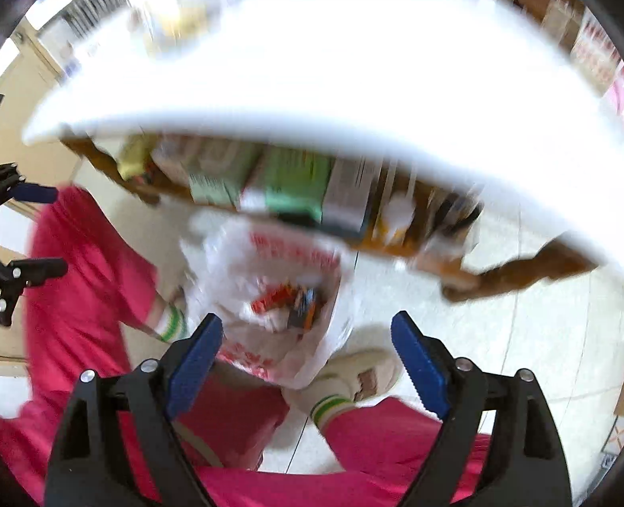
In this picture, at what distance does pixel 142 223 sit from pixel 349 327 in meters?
0.71

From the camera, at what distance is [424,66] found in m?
0.07

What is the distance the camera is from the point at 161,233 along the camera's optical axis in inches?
25.50

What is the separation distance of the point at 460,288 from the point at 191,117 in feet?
1.75

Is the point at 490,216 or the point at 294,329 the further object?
the point at 490,216

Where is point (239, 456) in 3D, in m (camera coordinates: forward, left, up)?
(0.269, 0.110, -0.313)

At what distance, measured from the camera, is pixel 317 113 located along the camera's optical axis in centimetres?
7.0

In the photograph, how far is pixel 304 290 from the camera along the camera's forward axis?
1.703ft

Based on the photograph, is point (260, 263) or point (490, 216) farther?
point (490, 216)

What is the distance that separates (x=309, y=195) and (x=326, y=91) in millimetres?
312

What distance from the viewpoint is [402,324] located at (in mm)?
97

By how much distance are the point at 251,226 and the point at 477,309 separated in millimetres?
574

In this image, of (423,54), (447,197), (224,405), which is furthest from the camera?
(224,405)

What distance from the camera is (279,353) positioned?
15.91 inches

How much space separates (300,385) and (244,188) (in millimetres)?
348

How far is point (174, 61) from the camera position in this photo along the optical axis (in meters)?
0.08

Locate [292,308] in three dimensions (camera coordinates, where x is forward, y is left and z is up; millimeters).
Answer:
(505, 41, -115)

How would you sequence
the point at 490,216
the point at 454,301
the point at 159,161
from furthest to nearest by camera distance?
the point at 490,216
the point at 454,301
the point at 159,161

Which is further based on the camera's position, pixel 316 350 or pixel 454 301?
pixel 454 301

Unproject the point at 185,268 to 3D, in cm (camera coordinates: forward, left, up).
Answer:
(61.2, 34.7, -4.3)

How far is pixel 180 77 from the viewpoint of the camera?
0.259 ft

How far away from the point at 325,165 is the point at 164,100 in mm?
332

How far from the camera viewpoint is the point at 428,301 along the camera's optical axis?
540 mm
